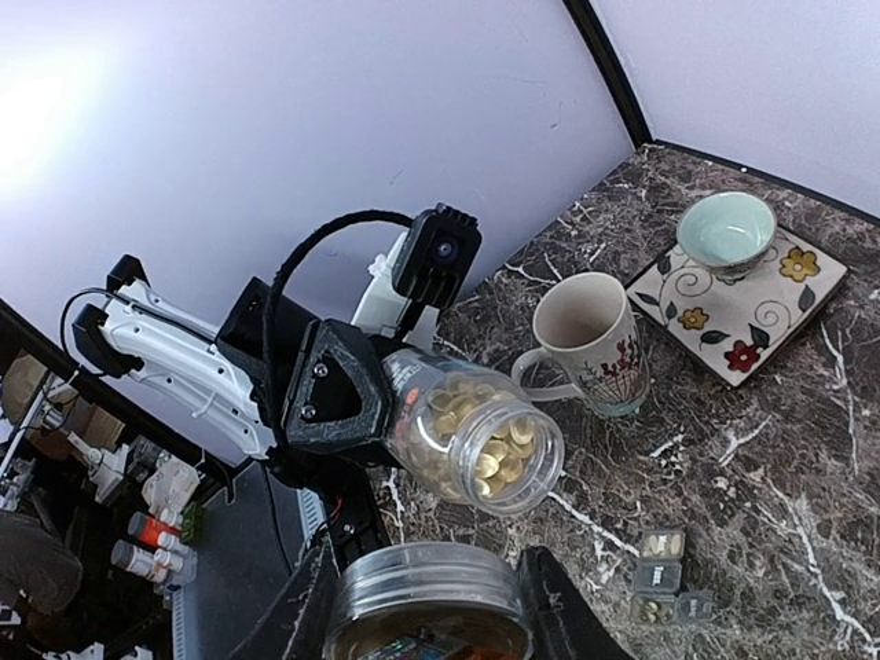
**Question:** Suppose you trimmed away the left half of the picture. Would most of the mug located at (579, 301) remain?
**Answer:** yes

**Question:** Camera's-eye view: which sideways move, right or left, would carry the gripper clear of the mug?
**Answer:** left

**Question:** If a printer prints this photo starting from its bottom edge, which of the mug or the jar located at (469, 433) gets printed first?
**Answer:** the jar

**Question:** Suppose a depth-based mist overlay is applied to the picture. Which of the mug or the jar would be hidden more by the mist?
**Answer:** the mug

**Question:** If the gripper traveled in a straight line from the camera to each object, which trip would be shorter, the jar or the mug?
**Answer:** the jar

